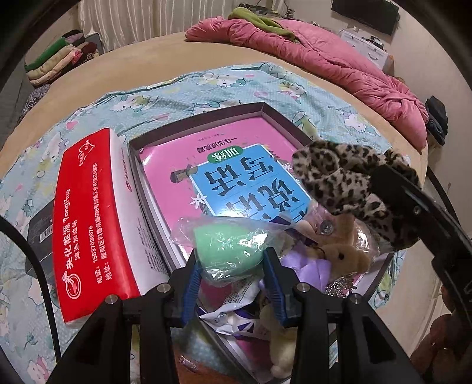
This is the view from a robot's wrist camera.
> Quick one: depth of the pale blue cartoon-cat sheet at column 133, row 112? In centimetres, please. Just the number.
29.0
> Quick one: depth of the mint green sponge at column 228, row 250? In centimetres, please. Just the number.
10.4
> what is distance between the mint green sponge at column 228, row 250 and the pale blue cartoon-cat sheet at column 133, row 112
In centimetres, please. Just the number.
34.9
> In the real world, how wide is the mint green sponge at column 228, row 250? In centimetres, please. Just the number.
4.1
